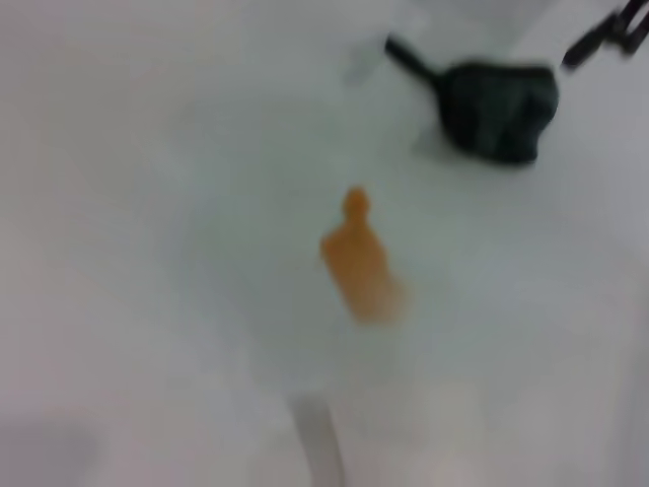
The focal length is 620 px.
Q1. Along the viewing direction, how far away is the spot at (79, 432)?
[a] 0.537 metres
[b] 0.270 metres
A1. [b] 0.270 metres

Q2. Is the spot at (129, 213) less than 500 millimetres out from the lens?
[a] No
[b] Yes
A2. [b] Yes

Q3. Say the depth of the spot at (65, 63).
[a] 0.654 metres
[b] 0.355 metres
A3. [b] 0.355 metres

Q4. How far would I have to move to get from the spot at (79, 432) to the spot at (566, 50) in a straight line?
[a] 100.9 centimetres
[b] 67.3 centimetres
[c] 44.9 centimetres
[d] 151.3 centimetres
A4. [c] 44.9 centimetres

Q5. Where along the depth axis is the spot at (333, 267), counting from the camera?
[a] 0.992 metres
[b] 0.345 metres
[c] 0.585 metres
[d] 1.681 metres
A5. [b] 0.345 metres

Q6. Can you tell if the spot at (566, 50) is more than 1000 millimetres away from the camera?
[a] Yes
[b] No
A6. [b] No

